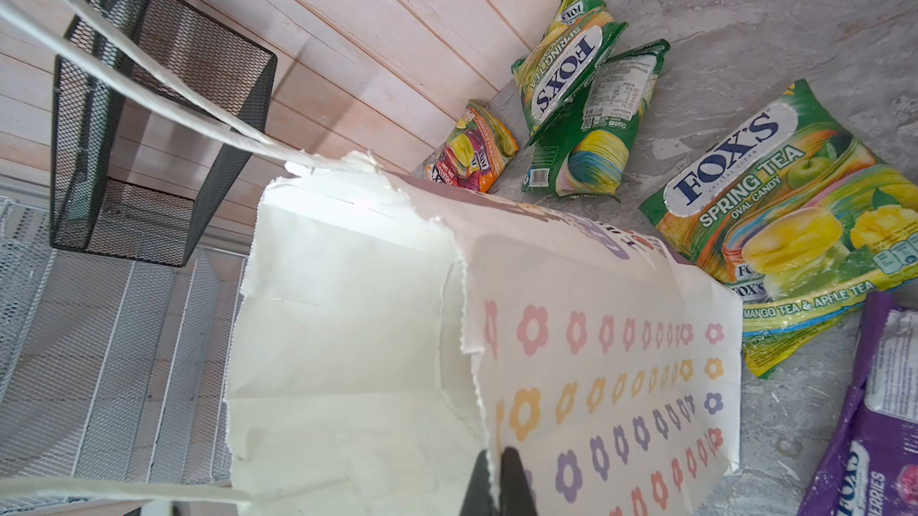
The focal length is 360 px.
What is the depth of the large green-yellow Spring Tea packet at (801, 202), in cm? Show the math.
Real span ≈ 13.2 cm
Edges: (746, 121), (865, 296)
Span in pixels = √((865 − 746)² + (296 − 121)²) = 212 px
Depth = focal length × real span ÷ span in pixels = 360 × 13.2 ÷ 212 = 22.4 cm
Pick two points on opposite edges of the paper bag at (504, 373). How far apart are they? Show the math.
Real span ≈ 30.0 cm
Edges: (228, 373), (739, 373)
Span in pixels = 739 − 228 = 511 px
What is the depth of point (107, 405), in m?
0.523
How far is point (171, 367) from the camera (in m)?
0.573
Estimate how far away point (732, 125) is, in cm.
30.3
